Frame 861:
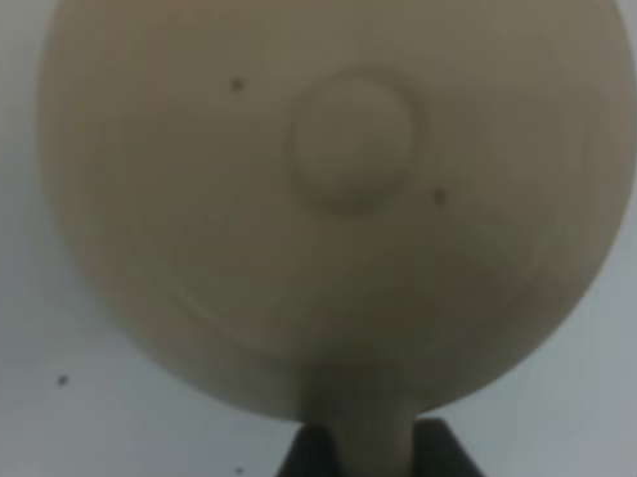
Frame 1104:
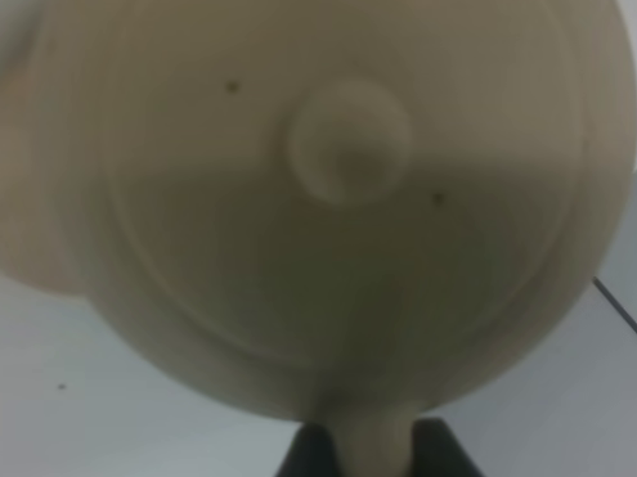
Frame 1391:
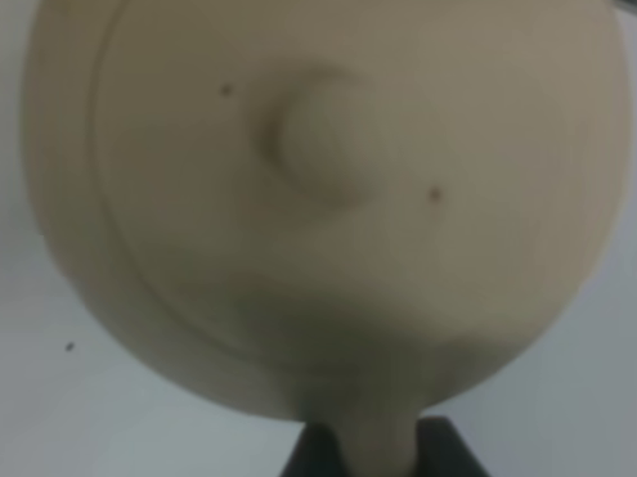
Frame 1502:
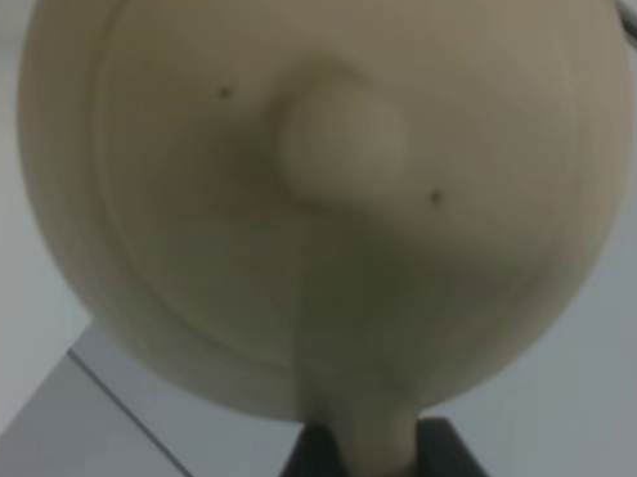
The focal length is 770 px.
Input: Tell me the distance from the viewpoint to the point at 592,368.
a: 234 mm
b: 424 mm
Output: b
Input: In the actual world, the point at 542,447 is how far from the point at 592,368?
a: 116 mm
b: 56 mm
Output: b
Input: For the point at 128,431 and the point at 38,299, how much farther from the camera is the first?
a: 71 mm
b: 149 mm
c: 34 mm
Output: b
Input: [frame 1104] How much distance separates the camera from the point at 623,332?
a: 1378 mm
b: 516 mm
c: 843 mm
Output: b
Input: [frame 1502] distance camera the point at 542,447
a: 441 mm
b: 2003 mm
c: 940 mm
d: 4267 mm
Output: a
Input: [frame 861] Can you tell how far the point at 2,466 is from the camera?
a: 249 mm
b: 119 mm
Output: a
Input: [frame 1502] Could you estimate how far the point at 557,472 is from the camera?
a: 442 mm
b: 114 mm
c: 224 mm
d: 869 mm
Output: a
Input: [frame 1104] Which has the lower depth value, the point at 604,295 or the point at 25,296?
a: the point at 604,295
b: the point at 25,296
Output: b
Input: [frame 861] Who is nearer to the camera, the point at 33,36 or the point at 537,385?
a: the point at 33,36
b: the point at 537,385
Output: a
